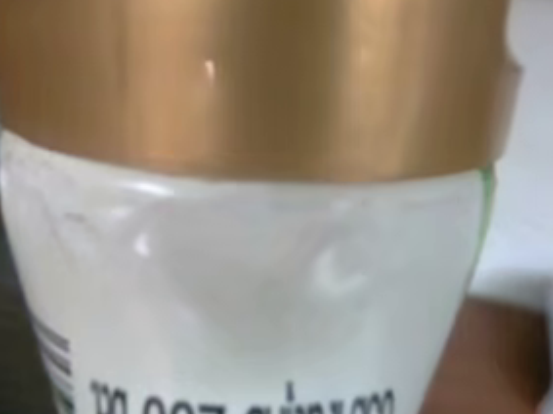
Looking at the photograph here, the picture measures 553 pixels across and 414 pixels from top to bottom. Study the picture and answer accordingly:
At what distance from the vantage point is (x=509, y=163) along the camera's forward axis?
0.584 meters

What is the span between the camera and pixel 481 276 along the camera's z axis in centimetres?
69.8

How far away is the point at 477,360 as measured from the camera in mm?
694

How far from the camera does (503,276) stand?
69.1 centimetres
